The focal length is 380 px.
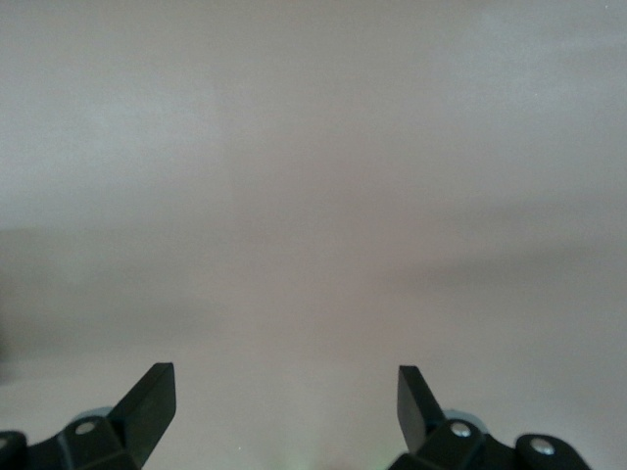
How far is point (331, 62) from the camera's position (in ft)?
1.616

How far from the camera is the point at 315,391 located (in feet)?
1.970

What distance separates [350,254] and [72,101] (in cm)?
43.7

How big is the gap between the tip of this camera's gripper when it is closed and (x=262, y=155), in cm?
40.2

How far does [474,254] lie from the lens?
543mm

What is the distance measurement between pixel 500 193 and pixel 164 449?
0.672 meters

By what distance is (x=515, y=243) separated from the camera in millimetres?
537

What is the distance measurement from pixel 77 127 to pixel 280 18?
0.315 metres

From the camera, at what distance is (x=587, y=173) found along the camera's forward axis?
0.513m

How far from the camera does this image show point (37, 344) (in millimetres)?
596

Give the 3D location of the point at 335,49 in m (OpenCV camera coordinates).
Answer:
(0.025, -0.243, 0.489)

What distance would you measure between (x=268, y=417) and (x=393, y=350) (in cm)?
23.2

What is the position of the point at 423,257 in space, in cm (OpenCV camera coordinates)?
(15.5, 3.0, 54.6)

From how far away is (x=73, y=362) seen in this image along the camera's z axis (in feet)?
1.976

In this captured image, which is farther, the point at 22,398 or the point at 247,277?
the point at 22,398

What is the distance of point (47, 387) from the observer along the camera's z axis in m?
0.613

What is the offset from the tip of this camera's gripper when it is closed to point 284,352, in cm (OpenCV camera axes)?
(-3.8, 12.1, 42.3)

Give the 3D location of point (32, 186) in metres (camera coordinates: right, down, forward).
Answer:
(-0.408, -0.072, 0.540)

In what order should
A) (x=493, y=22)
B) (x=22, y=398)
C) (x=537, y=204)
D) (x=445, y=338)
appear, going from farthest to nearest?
(x=22, y=398)
(x=445, y=338)
(x=537, y=204)
(x=493, y=22)

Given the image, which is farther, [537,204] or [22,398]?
[22,398]

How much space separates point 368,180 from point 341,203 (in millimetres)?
49

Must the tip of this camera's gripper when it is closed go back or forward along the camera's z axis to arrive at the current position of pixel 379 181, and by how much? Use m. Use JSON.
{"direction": "forward", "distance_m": 0.361}

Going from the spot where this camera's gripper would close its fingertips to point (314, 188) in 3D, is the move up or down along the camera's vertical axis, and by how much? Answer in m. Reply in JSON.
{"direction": "up", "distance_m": 0.127}

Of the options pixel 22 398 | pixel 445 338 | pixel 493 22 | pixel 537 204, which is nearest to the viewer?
pixel 493 22

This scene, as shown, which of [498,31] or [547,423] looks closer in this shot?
[498,31]

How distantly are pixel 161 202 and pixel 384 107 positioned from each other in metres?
0.338

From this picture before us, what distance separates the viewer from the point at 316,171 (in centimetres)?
52.5
